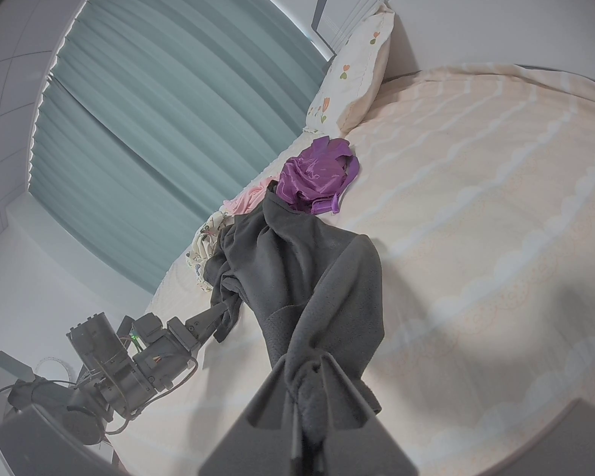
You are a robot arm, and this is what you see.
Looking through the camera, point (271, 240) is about 0.244m away.
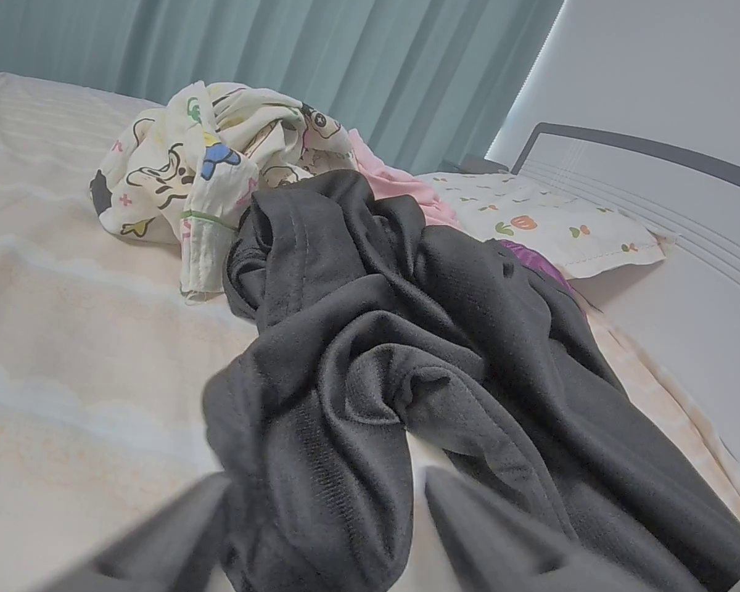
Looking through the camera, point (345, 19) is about 1.052m away.
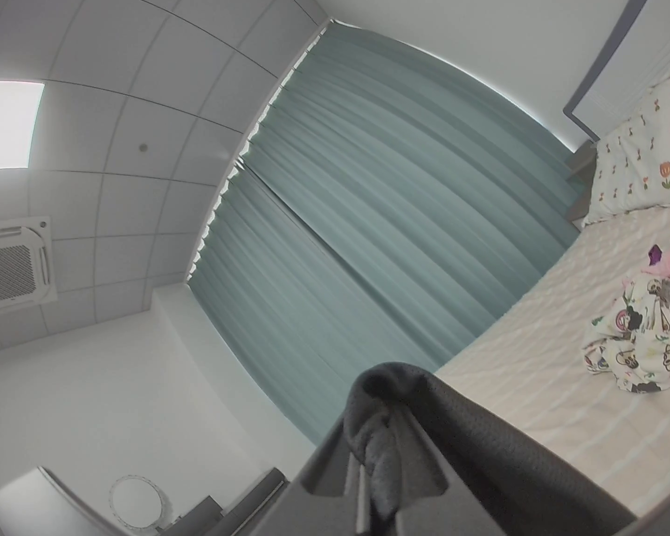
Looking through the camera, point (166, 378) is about 2.236m away.
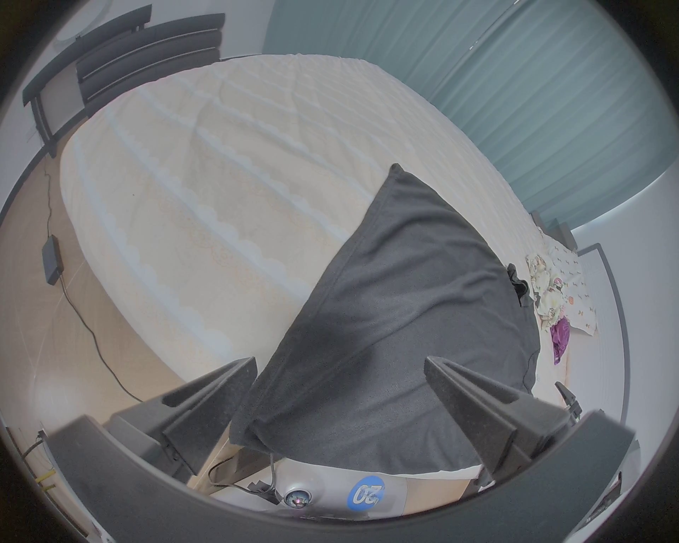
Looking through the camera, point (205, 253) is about 0.139m away.
